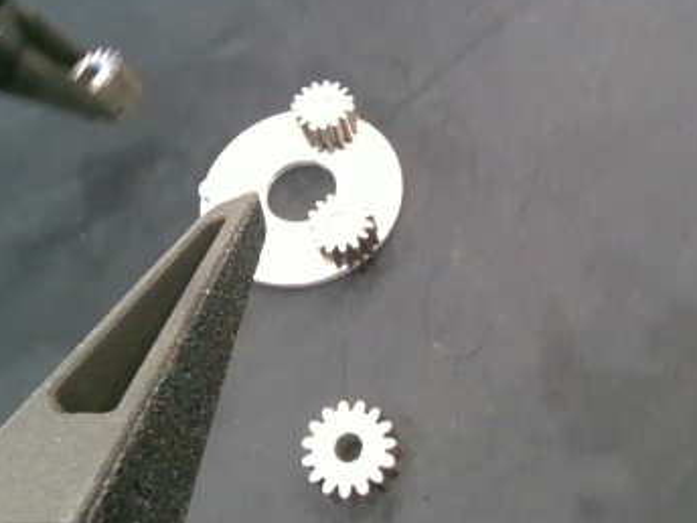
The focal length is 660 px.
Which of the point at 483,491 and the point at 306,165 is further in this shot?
the point at 306,165

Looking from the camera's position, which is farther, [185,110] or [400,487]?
[185,110]

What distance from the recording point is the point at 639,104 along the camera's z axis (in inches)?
17.56

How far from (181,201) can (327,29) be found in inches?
7.16

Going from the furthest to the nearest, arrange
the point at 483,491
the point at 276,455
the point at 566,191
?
the point at 566,191 > the point at 276,455 > the point at 483,491

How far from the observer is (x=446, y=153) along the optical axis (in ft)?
1.51

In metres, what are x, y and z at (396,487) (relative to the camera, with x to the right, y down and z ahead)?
(0.028, 0.126, 0.372)

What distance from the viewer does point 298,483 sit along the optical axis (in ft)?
1.27

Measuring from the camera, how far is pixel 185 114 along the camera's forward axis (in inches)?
20.63

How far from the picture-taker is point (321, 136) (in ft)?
1.53

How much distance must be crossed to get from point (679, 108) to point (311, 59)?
28.3cm

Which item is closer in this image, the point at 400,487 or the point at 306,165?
the point at 400,487

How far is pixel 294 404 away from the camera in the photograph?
40.7cm

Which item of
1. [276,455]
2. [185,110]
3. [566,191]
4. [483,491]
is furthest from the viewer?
[185,110]

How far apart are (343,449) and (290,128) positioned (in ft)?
0.78

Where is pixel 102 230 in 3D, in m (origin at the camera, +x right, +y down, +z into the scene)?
(-0.168, -0.023, 0.493)

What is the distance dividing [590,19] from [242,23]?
283mm

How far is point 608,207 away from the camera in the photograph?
1.367 ft

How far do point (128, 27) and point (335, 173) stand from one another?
0.24m

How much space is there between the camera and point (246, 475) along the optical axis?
0.39 meters

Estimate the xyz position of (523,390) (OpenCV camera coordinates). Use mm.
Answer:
(104, 76, 379)

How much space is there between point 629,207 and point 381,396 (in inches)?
7.96

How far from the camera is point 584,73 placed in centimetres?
46.7
